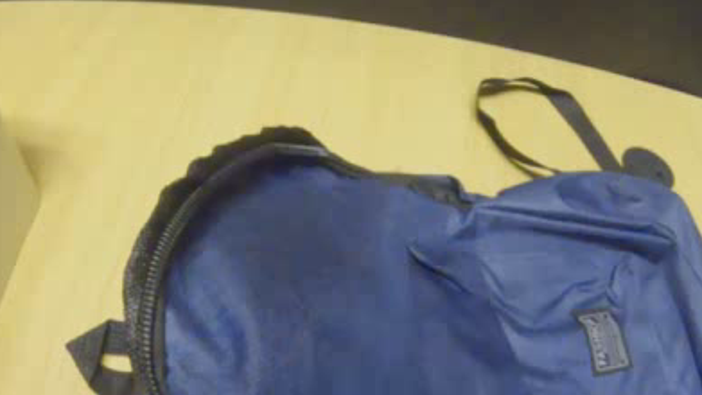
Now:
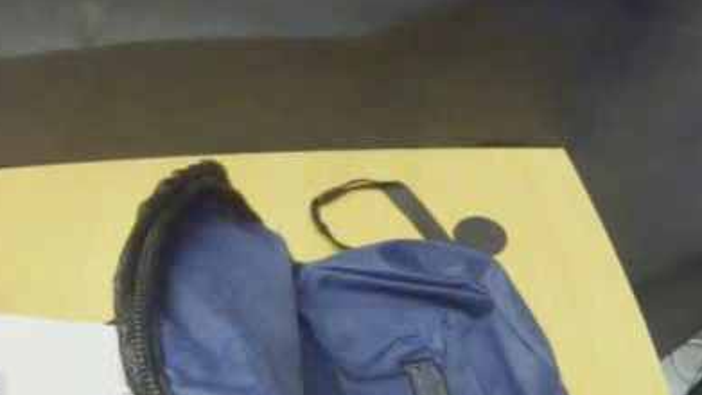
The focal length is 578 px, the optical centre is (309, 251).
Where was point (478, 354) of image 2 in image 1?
[658, 306]
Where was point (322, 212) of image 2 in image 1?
[486, 105]
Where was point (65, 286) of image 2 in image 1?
[169, 131]
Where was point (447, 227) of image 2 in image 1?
[616, 152]
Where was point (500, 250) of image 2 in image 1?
[671, 187]
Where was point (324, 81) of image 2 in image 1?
out of view
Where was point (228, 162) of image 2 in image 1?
[379, 34]
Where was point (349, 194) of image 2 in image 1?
[514, 93]
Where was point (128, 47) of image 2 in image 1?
out of view
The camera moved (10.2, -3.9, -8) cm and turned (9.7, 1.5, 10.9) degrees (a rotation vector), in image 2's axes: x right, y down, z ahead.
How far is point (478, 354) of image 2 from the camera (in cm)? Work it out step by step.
Same point in image 1: (658, 306)
Lens distortion: too large to triangulate
Depth ≈ 40.2 cm
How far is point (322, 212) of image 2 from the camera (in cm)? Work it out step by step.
Same point in image 1: (486, 105)
Lens distortion: too large to triangulate
Depth ≈ 55.6 cm
